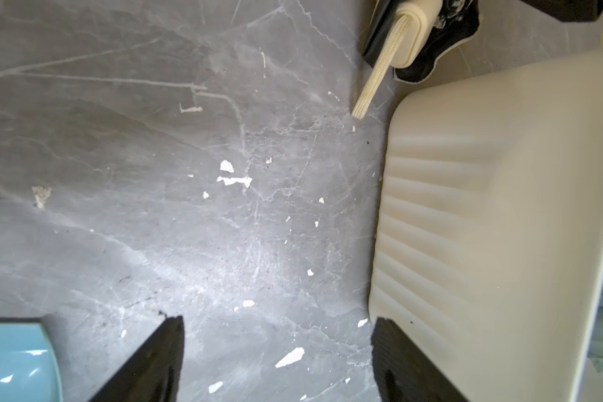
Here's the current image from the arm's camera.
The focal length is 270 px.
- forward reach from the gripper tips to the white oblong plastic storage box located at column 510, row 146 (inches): 3
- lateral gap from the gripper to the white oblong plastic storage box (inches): right by 5
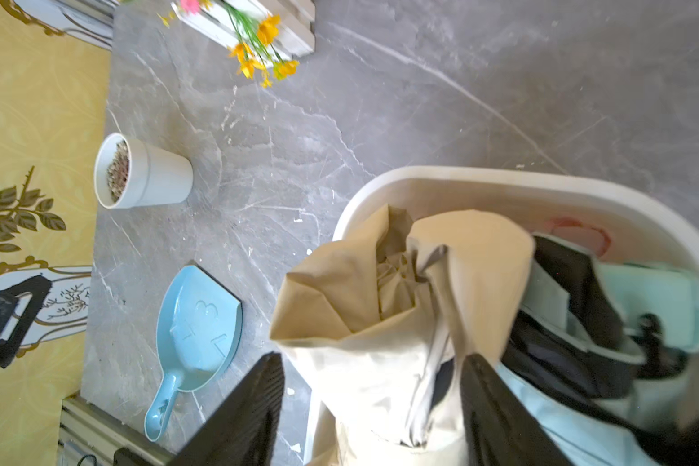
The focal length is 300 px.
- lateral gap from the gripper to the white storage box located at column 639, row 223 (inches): right by 4
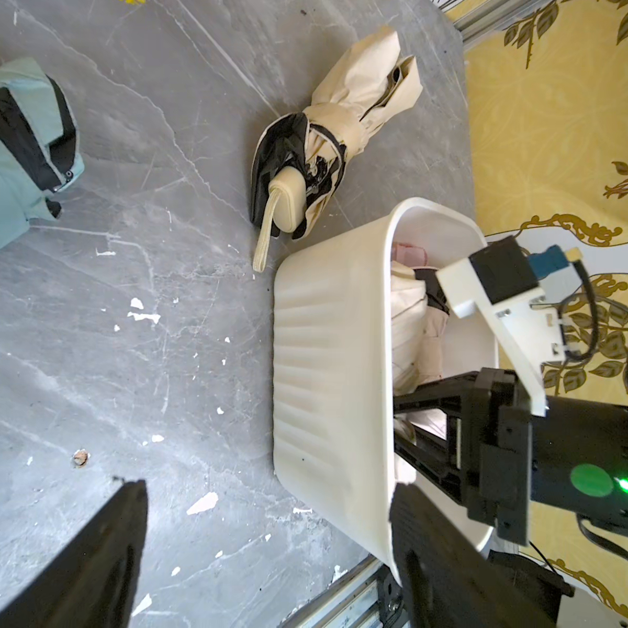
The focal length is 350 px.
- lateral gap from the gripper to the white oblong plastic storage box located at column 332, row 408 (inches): right by 2
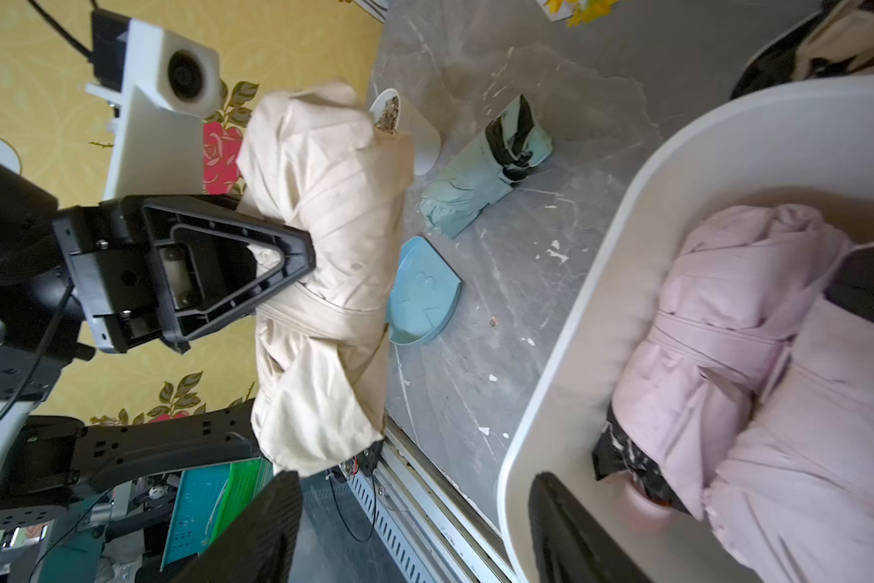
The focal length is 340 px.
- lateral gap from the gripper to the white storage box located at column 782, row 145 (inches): right by 6
